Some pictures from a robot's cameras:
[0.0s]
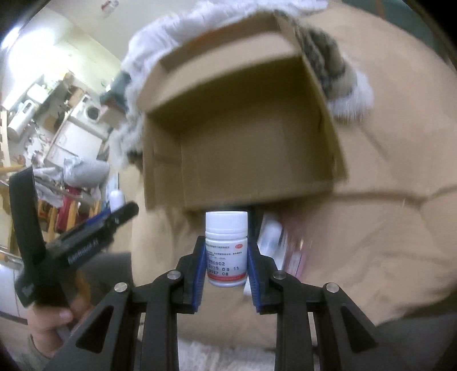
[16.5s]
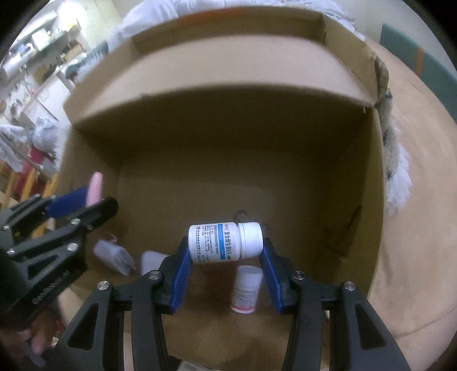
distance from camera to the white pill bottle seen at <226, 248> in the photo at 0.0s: 10.0 centimetres.
